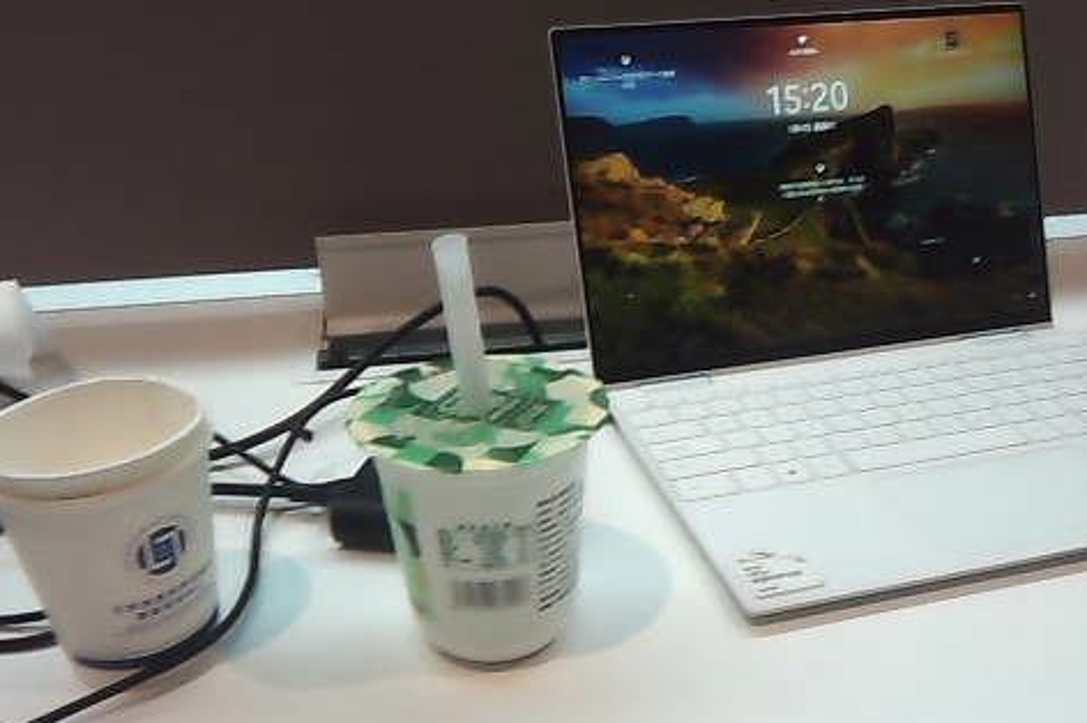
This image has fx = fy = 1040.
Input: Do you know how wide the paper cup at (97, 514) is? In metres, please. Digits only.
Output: 0.071
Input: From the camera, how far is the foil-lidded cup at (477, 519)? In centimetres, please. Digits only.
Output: 34.5
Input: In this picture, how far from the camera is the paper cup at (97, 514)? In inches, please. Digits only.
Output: 13.5
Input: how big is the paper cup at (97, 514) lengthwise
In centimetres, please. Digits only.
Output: 10.1
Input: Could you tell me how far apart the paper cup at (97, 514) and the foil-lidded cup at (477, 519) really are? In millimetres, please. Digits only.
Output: 123
